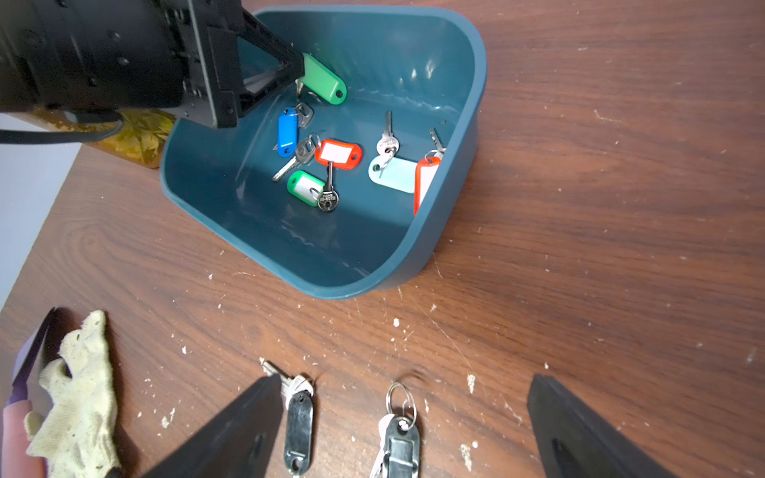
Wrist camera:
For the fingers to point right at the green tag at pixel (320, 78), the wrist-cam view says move up.
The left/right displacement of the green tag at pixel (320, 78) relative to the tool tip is 67 millimetres left.
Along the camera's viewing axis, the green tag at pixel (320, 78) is 241 millimetres out.
